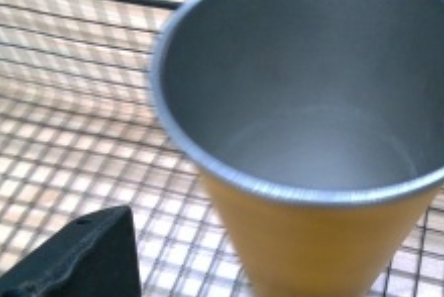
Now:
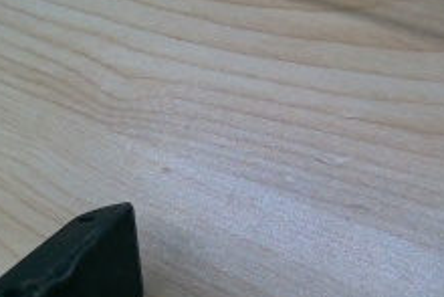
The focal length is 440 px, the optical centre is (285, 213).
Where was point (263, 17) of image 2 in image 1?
out of view
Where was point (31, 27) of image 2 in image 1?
out of view
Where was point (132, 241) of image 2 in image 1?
on the gripper
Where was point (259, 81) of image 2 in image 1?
out of view
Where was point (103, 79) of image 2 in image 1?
out of view
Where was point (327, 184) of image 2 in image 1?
out of view
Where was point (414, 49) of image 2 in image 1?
out of view
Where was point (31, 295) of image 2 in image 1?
on the gripper
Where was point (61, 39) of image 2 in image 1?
out of view
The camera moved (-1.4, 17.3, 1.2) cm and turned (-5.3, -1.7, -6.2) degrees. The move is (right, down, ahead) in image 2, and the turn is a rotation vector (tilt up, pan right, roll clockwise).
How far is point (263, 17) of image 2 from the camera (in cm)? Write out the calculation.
In image 1: out of view, so can't triangulate
Estimated depth ≈ 14.1 cm
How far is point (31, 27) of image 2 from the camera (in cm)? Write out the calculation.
In image 1: out of view, so can't triangulate
Estimated depth ≈ 13.9 cm
